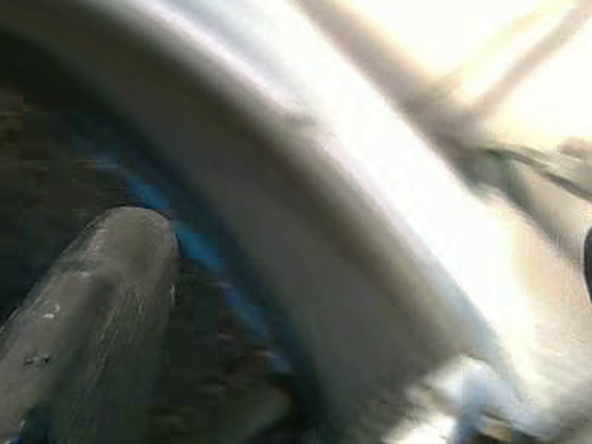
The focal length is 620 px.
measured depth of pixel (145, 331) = 82 mm.
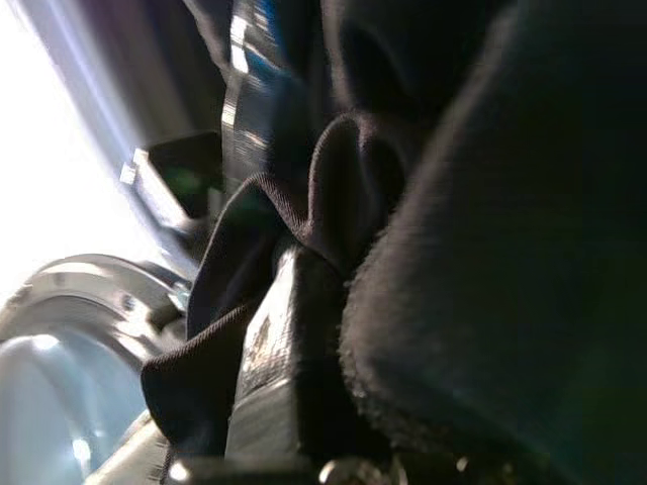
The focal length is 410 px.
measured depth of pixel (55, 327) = 343 mm.
